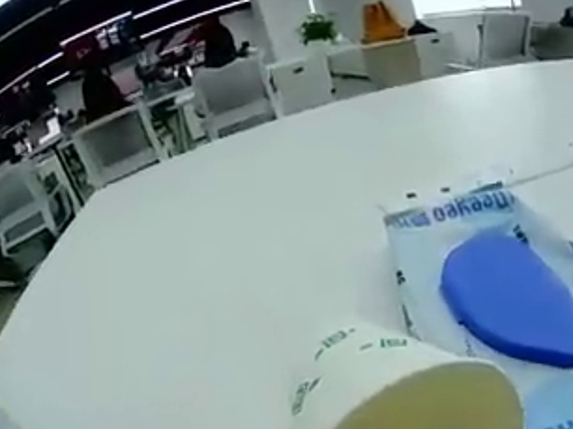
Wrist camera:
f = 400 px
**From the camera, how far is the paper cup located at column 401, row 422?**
About 88 mm.

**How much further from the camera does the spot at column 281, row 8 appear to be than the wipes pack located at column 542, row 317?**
Something like 4522 mm.

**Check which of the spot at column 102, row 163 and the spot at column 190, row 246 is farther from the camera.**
The spot at column 102, row 163.

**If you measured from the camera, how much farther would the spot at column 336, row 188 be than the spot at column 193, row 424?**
Roughly 241 mm.

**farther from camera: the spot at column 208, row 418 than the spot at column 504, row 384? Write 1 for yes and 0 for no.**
1

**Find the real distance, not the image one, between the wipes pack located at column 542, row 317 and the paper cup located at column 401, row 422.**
That's roughly 131 mm.

